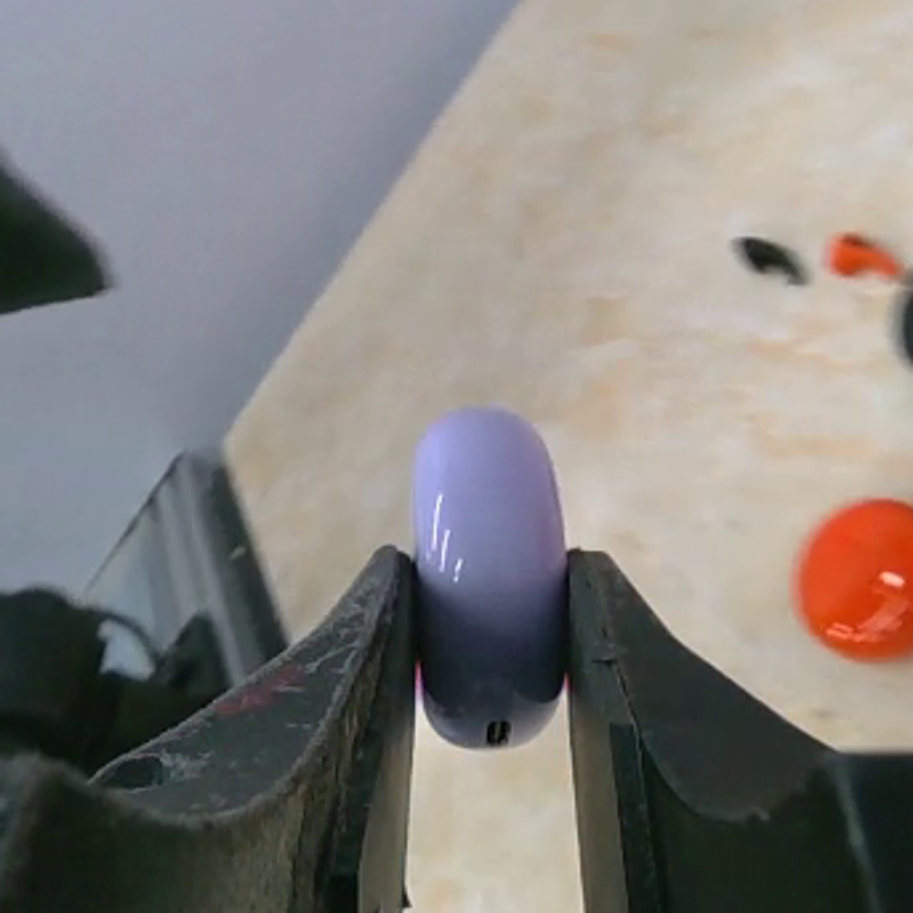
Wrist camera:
Jaw opening for the small lavender earbud near (488, 504) in mm? A rough figure will do. Answer in JSON.

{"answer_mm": 19}

What size is the small lavender earbud near (488, 504) along its longest edge in mm? A rough figure will do. Answer in JSON.

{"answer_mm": 46}

How far away from the viewer does the orange earbud near (855, 256) sit in mm? A rough figure will do. Answer in JSON.

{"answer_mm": 374}

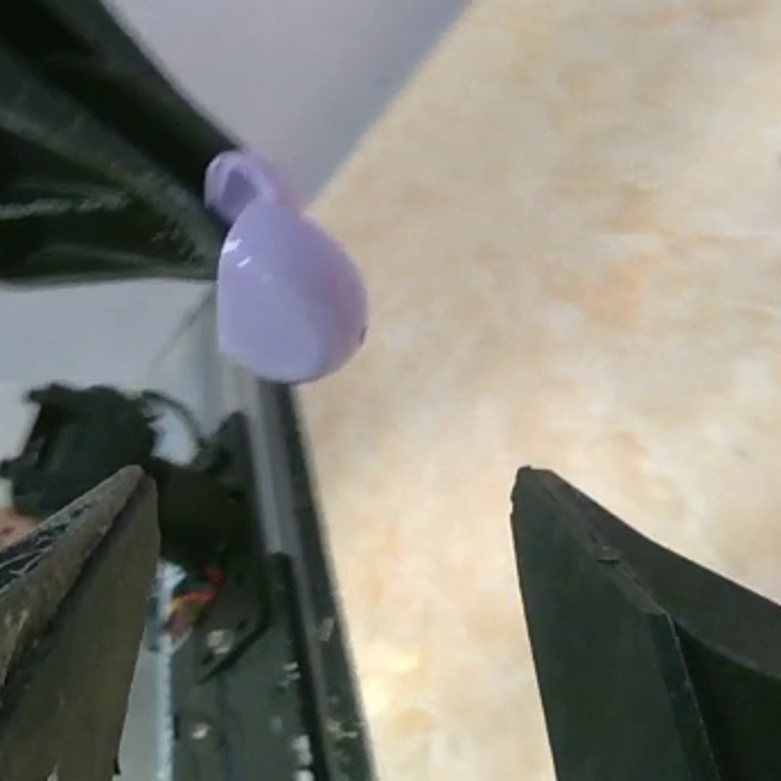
Jaw opening for the lavender earbud near (290, 287) in mm? A rough figure will do. Answer in JSON.

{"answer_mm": 28}

What size is the lavender earbud near (290, 287) along its longest edge in mm? A rough figure will do. Answer in JSON.

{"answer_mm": 50}

How far away from the viewer does the lavender earbud near (290, 287) sit in mm? A rough figure will do. Answer in JSON.

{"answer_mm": 187}

